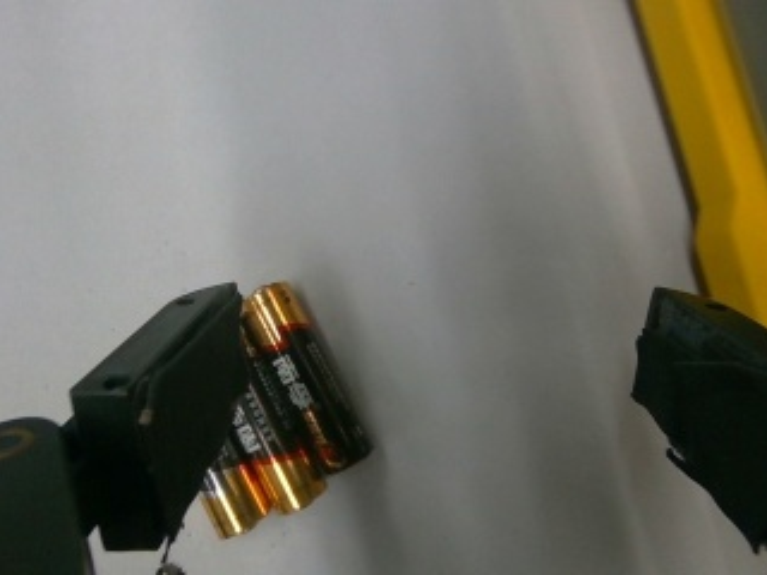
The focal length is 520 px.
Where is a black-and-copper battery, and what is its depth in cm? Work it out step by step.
Location: (276, 319)
Edges: (259, 288), (353, 464)
Span in pixels = √((353 - 259)² + (464 - 288)²) = 200 px
Actual span ≈ 4.9 cm
Depth = focal length · actual span / span in pixels = 520 · 4.9 / 200 = 12.7 cm
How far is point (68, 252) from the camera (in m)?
0.138
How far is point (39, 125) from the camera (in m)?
0.142
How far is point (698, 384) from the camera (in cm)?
7.9
